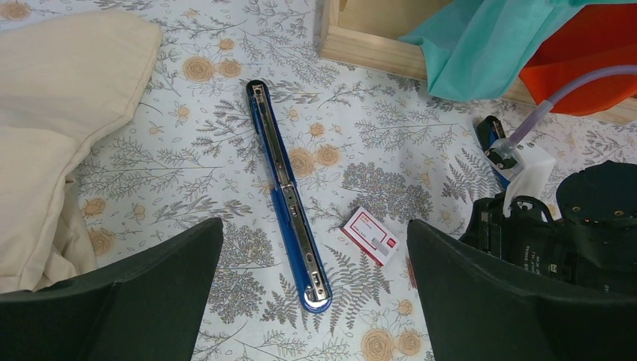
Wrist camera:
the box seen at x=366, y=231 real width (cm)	3.9
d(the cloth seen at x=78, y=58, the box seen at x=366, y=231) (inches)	15.6
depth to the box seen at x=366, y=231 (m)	0.395
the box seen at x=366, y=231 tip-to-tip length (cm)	6.6
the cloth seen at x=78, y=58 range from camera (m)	0.373
